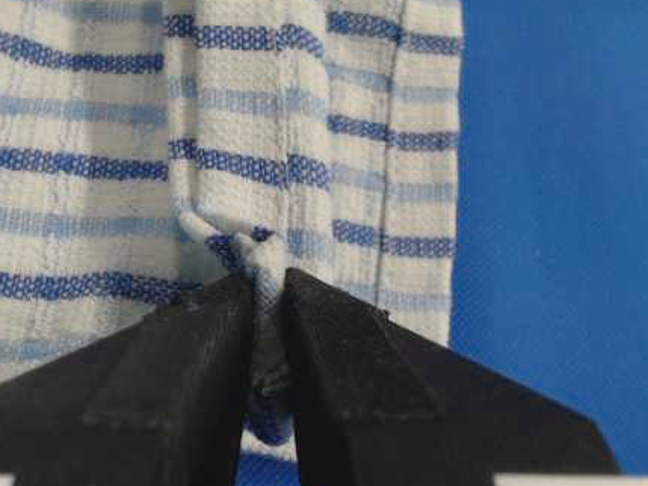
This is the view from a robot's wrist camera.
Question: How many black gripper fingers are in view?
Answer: Two fingers

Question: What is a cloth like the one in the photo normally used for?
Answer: A cloth like this is normally used for drying dishes or wiping things.

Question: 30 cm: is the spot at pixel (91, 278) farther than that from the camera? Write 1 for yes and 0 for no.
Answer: 0

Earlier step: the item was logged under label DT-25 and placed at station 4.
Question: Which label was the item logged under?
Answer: The item was logged under label DT-25.

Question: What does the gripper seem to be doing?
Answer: It seems to be pinching a piece of cloth, perhaps to fold or move it.

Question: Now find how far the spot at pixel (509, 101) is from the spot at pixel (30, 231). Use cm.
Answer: 13.5 cm

